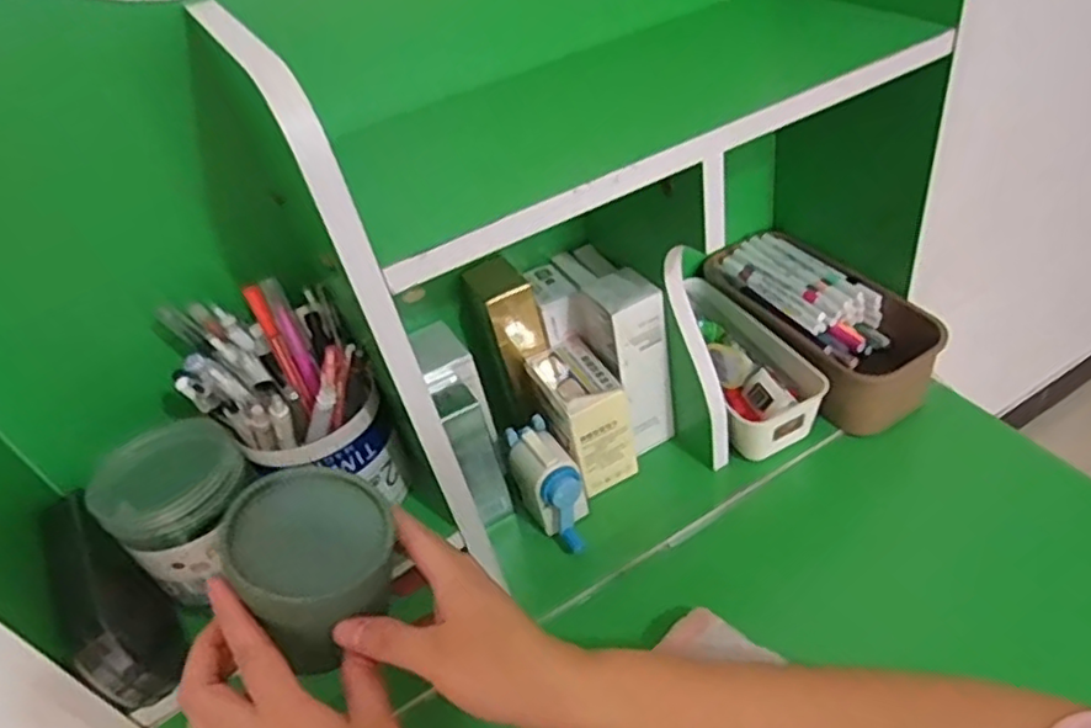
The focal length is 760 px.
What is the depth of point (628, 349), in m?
0.626
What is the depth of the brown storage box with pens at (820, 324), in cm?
73.1
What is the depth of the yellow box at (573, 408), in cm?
65.4
